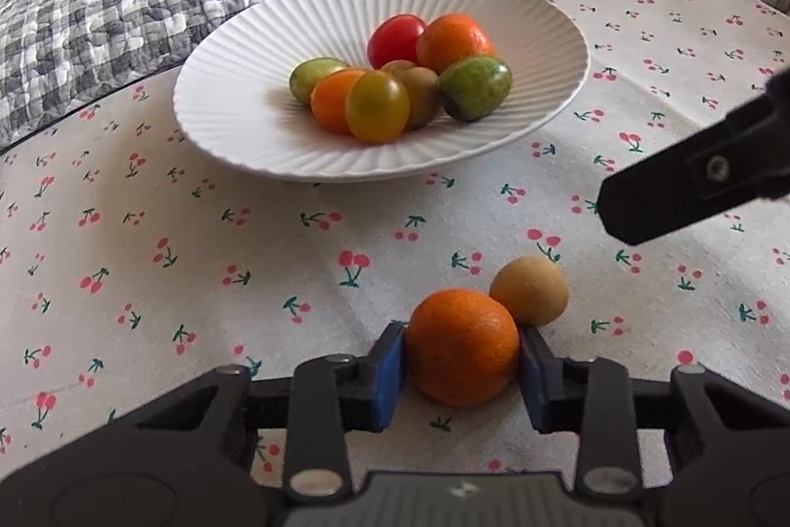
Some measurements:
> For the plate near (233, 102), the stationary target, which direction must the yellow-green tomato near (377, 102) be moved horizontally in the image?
left
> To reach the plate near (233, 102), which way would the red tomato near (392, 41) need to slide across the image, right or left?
left
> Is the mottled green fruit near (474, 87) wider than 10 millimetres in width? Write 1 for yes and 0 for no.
1
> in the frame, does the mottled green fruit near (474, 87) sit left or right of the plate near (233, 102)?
right
